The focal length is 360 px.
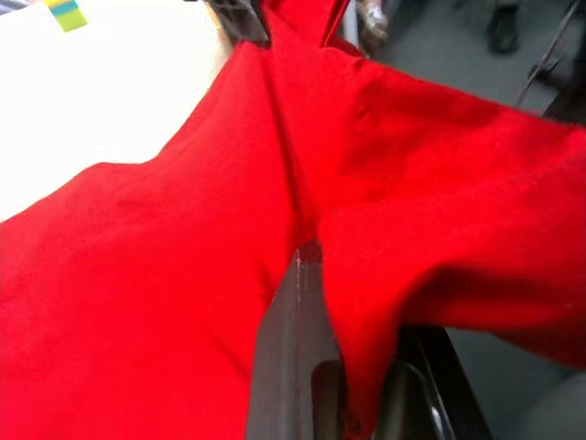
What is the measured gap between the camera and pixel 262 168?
0.114 metres

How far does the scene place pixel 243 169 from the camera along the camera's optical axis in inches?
4.57

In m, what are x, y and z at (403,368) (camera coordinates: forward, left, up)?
(0.060, -0.019, -0.025)

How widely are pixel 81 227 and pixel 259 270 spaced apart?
73 millimetres

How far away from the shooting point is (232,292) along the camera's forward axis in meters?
0.098

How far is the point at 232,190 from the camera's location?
0.380 ft

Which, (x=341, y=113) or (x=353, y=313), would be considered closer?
(x=353, y=313)

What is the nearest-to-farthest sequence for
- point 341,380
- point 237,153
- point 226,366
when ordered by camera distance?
1. point 341,380
2. point 226,366
3. point 237,153

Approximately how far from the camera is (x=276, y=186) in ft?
0.359

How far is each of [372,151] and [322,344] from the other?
0.050 metres

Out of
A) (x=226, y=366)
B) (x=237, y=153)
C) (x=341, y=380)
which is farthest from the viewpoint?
(x=237, y=153)

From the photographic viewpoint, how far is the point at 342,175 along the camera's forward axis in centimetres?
8.9

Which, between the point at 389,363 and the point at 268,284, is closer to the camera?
the point at 389,363

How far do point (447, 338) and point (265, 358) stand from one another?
3.2cm

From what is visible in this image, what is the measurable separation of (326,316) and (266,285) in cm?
3.7

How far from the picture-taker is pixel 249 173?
115 mm

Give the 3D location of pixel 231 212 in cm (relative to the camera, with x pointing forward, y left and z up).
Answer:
(11.3, 1.9, 0.2)

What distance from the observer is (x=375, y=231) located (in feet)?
0.216

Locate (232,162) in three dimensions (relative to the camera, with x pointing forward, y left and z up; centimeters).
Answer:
(11.8, 1.9, 1.8)

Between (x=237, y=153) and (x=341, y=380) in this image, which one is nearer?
(x=341, y=380)

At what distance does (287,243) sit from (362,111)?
0.040 meters

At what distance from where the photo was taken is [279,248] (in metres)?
0.101
